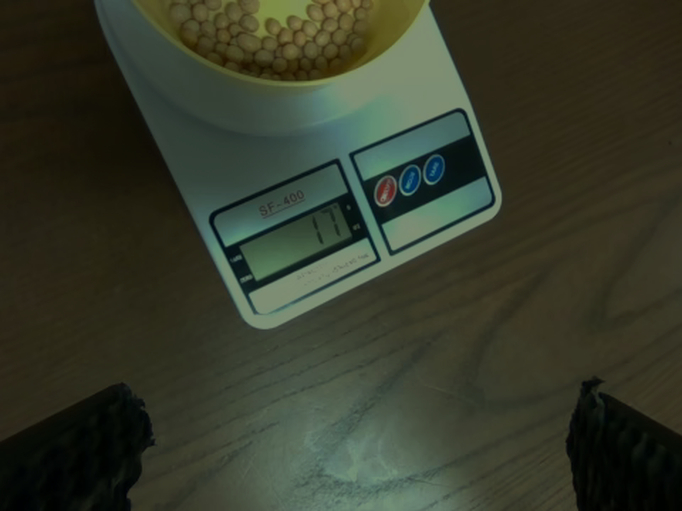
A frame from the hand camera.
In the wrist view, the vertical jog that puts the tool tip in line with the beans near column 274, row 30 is 7.2 cm up.
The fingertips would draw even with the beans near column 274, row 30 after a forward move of 14.2 cm.
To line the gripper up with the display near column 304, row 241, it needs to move 2.7 cm left.
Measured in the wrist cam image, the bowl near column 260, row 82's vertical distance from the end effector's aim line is 5.6 cm up.
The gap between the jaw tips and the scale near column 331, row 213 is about 14.1 cm.
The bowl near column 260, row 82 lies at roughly 15.3 cm from the camera.
